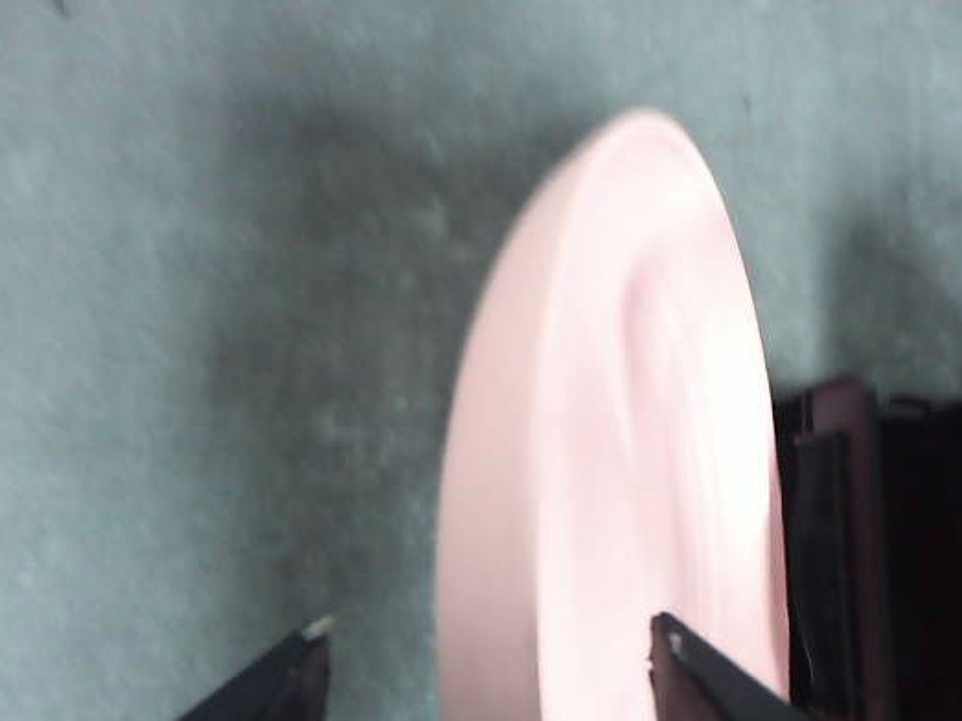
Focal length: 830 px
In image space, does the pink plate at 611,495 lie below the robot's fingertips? No.
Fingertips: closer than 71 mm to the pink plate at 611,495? No.
